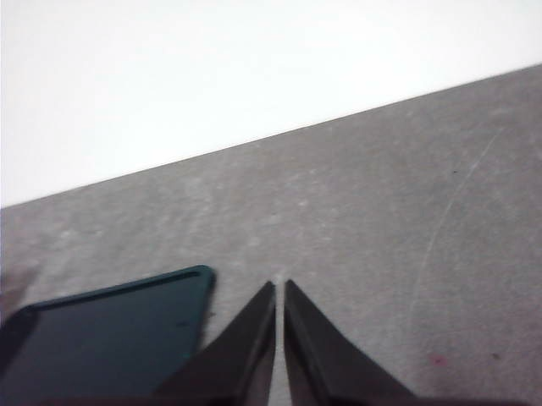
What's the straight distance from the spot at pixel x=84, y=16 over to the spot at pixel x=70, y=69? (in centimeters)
9.9
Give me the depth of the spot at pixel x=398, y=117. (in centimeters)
64.2
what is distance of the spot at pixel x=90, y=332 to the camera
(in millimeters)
402
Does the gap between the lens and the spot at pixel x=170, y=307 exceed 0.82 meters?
Nope
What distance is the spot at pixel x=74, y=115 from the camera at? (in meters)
0.726
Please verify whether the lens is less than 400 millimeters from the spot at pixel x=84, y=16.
Nope
